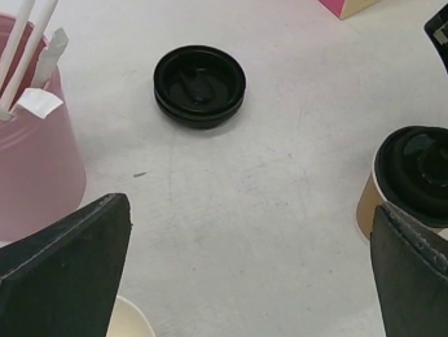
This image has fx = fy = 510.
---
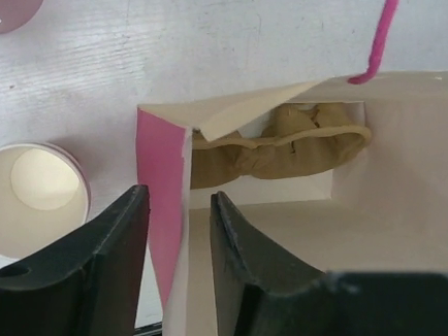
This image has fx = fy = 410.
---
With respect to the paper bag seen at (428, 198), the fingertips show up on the left side of the frame.
